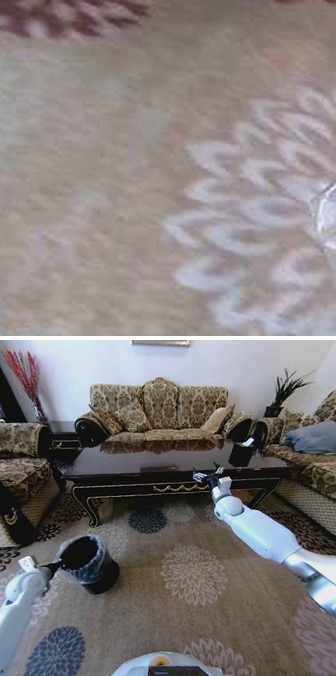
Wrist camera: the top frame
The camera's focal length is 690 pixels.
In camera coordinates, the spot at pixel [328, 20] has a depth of 82.9cm.
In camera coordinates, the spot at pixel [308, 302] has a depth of 53.2cm.
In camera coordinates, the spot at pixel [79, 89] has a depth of 69.6cm.
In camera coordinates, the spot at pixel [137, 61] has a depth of 73.6cm.
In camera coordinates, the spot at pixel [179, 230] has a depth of 57.7cm.
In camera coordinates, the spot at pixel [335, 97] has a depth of 72.4cm.
